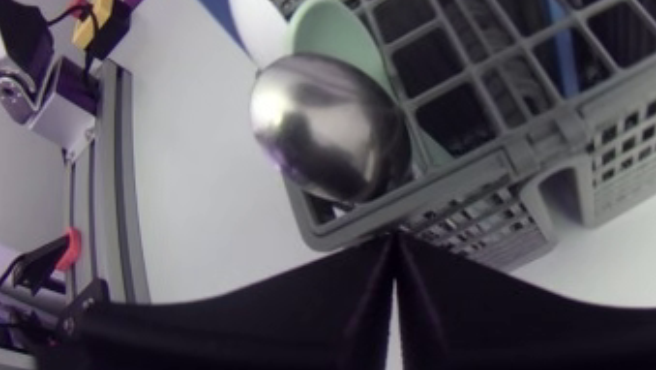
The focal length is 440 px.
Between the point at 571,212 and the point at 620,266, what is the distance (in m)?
0.035

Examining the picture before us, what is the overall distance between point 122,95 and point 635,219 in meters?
0.472

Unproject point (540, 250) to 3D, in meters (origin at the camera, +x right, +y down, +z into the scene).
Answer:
(0.088, 0.030, 0.169)

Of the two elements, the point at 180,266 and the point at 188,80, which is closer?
the point at 180,266

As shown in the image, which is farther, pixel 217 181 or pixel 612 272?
pixel 217 181

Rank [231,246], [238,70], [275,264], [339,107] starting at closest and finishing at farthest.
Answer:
[339,107] → [275,264] → [231,246] → [238,70]

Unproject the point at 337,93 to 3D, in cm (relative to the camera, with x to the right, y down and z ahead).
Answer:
(0.2, -1.9, 9.1)

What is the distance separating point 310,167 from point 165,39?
1.456 feet

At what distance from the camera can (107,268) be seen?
0.302 metres

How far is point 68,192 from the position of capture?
0.389m

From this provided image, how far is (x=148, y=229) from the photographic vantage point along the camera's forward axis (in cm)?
35.1

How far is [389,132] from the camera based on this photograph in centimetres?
9.7

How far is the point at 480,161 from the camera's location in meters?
0.090

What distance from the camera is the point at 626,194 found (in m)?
0.141

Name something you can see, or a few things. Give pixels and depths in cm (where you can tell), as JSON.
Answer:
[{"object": "green spoon", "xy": [357, 45]}, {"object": "steel spoon bowl", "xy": [328, 130], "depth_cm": 9.1}]

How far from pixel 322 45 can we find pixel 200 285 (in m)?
0.230

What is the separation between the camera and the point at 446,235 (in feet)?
0.400

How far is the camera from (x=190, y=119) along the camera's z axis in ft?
1.211
